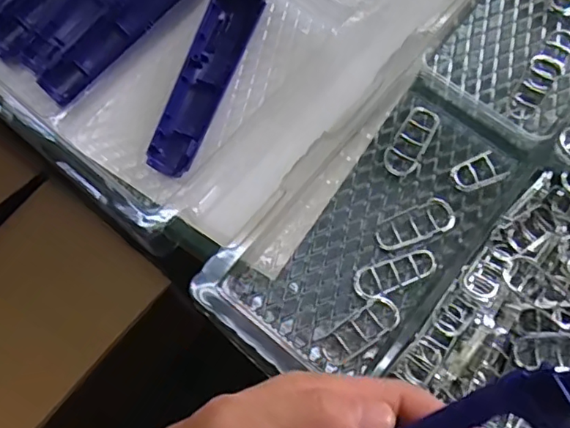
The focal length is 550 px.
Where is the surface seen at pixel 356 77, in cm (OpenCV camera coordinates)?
(5.3, -10.1, 40.6)

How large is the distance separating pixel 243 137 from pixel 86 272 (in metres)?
0.245

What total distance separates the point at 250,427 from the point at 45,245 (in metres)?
0.386

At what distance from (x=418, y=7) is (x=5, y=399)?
1.634ft

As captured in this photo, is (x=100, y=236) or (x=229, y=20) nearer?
(x=229, y=20)

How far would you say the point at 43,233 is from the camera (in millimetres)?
517

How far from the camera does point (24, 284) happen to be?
0.517 meters

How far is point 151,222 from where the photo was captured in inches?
13.53

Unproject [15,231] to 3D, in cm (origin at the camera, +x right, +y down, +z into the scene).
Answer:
(-25.1, 1.6, 51.2)

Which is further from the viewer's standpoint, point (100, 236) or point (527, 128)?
point (100, 236)

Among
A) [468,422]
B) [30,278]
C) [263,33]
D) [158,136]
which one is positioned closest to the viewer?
[468,422]

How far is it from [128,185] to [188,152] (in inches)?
1.91

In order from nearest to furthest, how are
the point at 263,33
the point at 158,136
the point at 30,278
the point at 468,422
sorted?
the point at 468,422 < the point at 158,136 < the point at 263,33 < the point at 30,278

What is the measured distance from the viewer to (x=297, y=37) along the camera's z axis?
410 millimetres

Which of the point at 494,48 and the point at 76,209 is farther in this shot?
the point at 76,209

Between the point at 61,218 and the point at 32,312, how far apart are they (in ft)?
0.304

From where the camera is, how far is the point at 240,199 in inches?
14.76

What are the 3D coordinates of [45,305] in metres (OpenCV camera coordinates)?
(-0.228, 0.087, 0.524)

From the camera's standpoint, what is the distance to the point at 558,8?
409mm

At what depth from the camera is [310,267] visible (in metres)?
0.356

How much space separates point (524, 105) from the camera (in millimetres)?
384

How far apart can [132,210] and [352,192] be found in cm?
14.3

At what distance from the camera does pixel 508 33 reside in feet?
1.333
